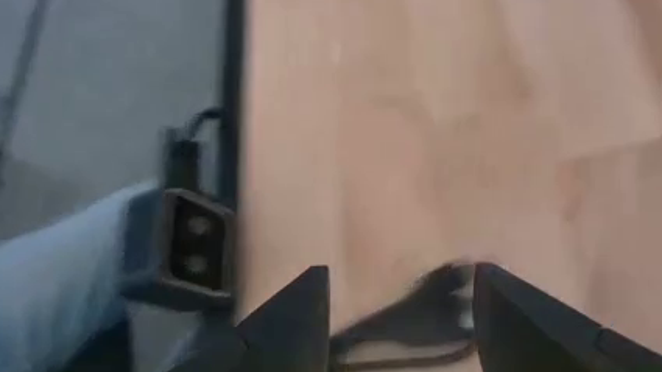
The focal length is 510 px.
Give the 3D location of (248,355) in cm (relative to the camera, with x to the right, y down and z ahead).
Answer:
(-1.0, 2.2, 6.4)

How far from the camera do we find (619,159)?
0.19 m

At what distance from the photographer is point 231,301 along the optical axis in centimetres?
23.5

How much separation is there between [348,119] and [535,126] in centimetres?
9.1

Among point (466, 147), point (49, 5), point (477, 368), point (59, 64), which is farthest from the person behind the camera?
point (49, 5)

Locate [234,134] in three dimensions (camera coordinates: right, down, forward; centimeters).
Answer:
(-5.4, -2.9, 29.0)

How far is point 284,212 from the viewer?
252 mm

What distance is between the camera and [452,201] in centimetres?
21.3

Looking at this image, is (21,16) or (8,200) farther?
(21,16)

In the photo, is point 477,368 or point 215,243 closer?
point 477,368

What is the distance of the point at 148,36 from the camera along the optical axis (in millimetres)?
1897

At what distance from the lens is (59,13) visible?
229.9 centimetres

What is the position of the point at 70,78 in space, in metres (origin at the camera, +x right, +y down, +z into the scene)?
(-1.020, -0.422, 2.044)

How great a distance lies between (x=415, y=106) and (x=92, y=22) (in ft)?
7.34

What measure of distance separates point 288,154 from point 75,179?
5.662 feet

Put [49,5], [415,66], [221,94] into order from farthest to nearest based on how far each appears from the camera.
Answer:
[49,5] > [221,94] > [415,66]

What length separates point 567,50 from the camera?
0.21 meters

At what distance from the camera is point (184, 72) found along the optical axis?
1713mm

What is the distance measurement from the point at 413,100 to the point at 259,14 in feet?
0.44

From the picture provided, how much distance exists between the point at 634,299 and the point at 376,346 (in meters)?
0.10

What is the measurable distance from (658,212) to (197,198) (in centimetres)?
18.9

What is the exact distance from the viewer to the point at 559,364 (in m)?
0.07
